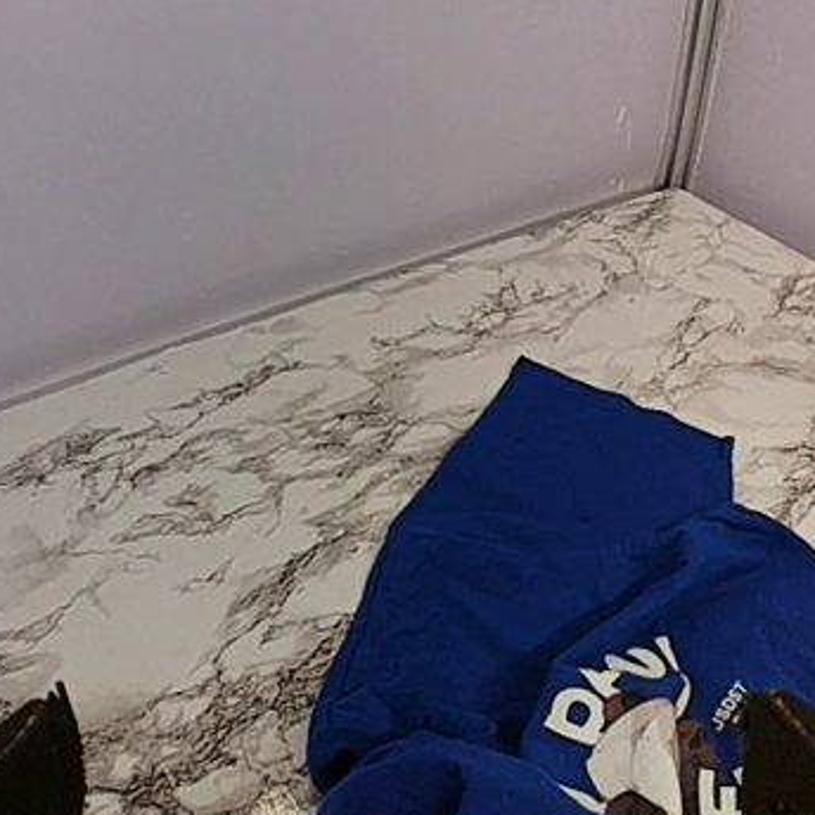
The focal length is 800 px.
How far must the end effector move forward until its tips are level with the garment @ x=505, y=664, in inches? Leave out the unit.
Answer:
8.4
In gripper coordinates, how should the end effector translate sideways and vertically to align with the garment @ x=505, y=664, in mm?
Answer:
51 to the right, 222 down
